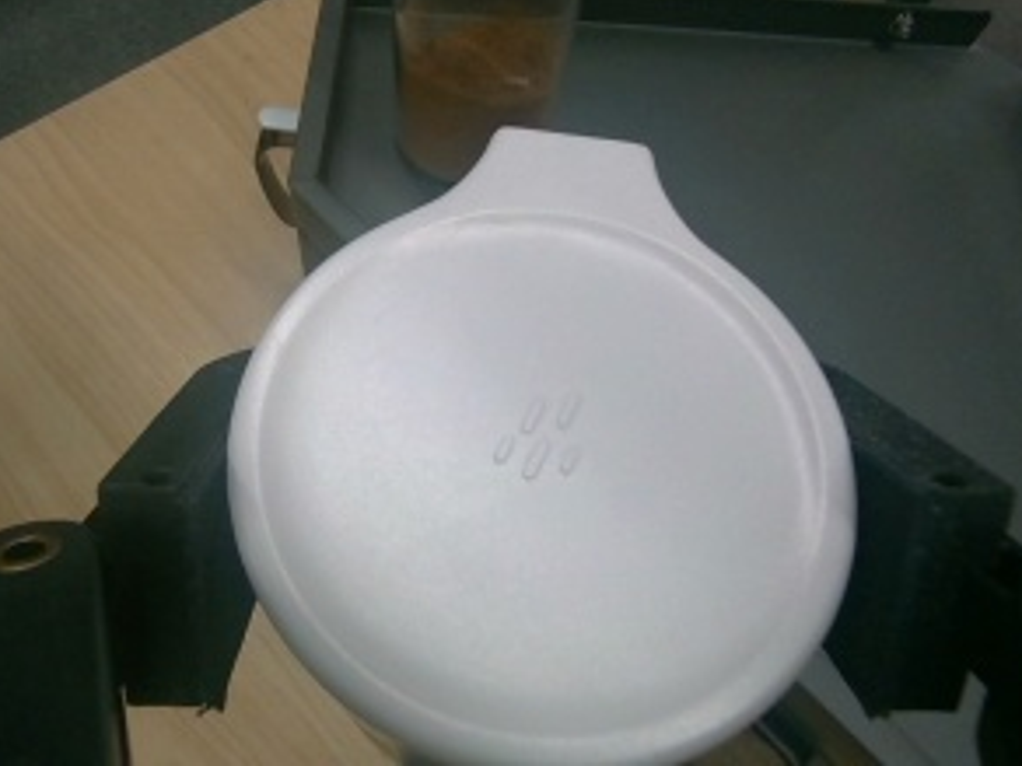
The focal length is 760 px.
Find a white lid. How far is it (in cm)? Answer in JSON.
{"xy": [540, 459], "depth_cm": 8.0}
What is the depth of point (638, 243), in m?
0.092
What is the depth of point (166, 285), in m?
0.468
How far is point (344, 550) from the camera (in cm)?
7.5
